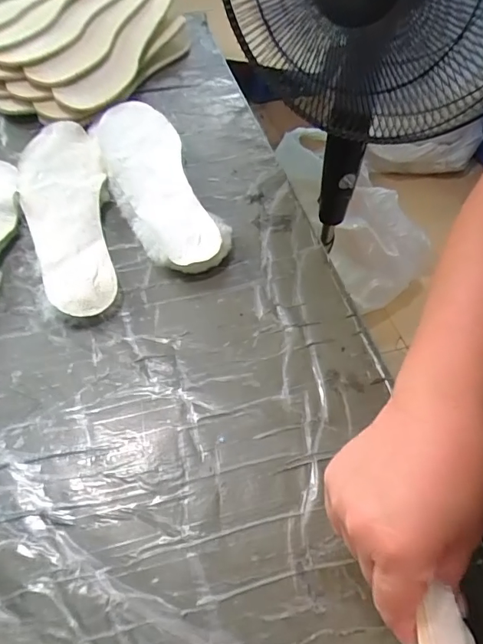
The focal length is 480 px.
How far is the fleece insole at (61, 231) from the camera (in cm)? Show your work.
Edge pixels: (57, 122), (76, 317)
Physical size ≈ 21.0 cm
Size in the image = √((76 − 57)² + (317 − 122)²) = 196 px
Distance from the camera = focal length × physical size / size in the image = 480 × 21.0 / 196 = 51.4 cm
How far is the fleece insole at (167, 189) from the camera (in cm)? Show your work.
Edge pixels: (113, 106), (206, 271)
Physical size ≈ 21.4 cm
Size in the image = √((206 − 113)² + (271 − 106)²) = 189 px
Distance from the camera = focal length × physical size / size in the image = 480 × 21.4 / 189 = 54.3 cm
